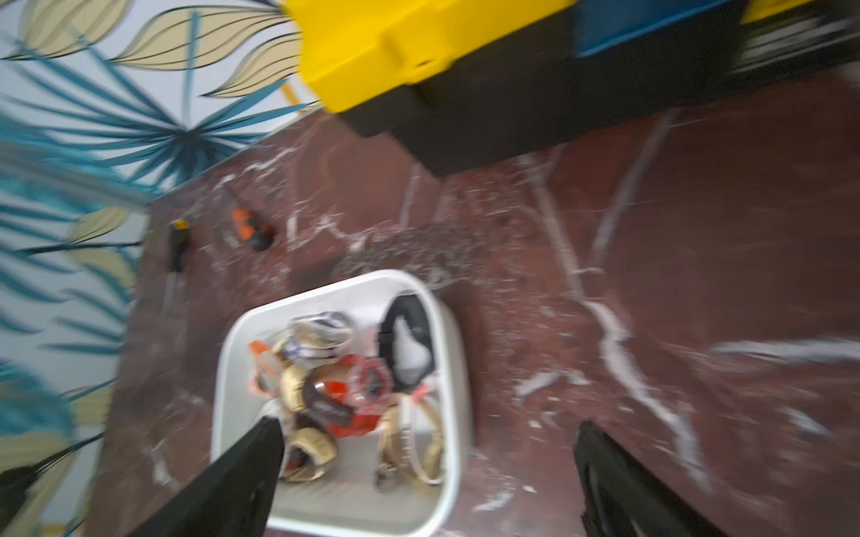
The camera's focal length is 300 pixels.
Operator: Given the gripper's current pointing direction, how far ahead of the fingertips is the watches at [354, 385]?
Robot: 109 millimeters
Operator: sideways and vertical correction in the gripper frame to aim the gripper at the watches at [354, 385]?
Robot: Left 54 millimeters and down 97 millimeters
